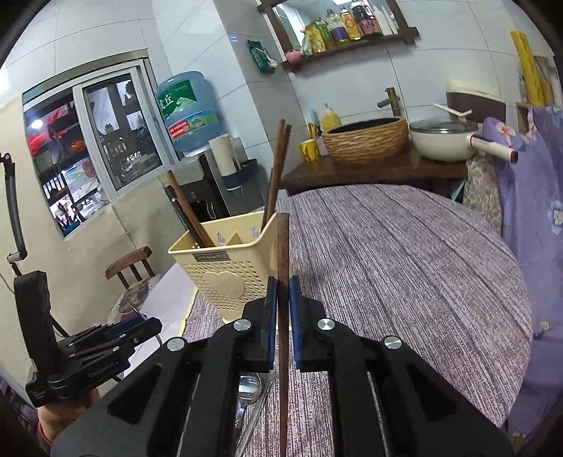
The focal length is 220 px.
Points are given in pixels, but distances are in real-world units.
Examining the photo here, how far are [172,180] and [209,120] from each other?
2.439 ft

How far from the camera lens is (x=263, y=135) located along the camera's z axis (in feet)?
3.03

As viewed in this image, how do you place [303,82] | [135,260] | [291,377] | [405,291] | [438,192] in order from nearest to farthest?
[291,377] < [405,291] < [438,192] < [135,260] < [303,82]

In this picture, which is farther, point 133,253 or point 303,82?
point 303,82

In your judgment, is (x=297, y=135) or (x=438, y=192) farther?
(x=297, y=135)

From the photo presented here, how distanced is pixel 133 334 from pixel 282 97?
3.844 ft

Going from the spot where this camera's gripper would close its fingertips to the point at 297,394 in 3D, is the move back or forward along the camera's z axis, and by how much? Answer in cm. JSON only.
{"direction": "forward", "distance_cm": 6.0}

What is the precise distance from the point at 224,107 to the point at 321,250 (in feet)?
2.92

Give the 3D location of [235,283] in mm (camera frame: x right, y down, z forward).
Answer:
(-54, 66, 247)

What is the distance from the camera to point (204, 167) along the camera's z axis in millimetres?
839

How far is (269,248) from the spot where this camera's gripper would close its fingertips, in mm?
97

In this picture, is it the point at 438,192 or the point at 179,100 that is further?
the point at 179,100

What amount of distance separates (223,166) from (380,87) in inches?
34.50

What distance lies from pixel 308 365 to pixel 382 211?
46.1 centimetres

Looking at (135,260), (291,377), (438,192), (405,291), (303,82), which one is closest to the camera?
(291,377)

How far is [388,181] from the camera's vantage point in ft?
2.29

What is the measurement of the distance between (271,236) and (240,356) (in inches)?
6.63

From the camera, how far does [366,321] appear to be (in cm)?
24.7

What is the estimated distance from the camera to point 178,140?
0.87 meters

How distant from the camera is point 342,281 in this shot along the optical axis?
1.071 feet

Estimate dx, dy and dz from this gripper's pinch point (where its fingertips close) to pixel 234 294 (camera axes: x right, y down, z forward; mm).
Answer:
(-60, 49, 134)

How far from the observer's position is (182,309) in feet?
1.25

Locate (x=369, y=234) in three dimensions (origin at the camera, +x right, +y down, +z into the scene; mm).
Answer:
(174, 14, 404)

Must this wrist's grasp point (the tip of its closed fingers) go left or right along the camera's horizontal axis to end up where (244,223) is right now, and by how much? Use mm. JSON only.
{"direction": "left", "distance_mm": 50}

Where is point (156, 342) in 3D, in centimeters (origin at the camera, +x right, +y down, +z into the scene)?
(-23.3, 21.6, 31.4)

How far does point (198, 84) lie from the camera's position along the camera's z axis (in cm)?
78.8

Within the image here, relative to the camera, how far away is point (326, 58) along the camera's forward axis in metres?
0.88
